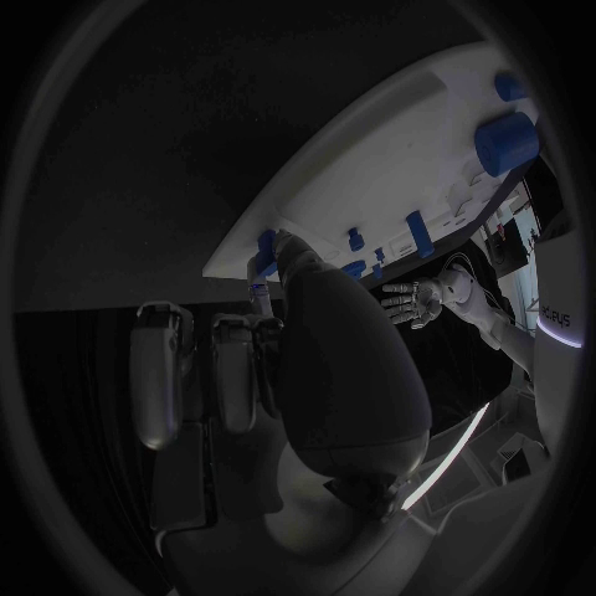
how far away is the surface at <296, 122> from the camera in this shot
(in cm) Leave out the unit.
6.6
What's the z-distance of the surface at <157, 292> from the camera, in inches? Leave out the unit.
6.6
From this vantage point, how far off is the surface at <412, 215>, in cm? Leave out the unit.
13.3
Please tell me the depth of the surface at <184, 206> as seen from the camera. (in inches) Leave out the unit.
3.5
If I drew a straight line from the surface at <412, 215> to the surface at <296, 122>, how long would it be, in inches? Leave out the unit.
5.3
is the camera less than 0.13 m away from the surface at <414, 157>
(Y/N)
Y
